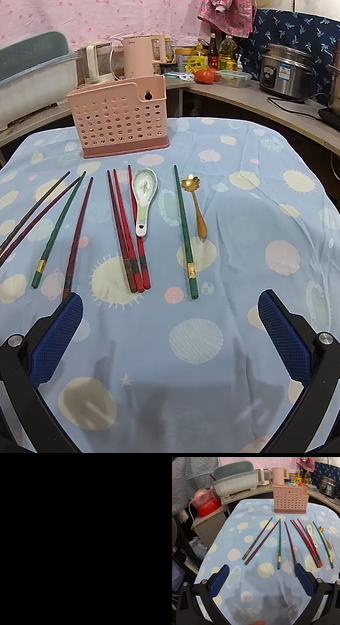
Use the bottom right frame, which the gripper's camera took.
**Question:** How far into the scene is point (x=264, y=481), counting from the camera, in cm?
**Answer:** 67.4 centimeters

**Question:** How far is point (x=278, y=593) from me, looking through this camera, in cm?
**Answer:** 15.6 centimeters

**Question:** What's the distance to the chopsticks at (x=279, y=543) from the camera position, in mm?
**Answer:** 258 millimeters

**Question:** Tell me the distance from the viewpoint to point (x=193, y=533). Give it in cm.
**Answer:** 67.4 centimeters

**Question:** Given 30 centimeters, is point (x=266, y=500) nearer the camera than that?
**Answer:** no

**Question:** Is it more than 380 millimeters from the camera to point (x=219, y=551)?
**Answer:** no

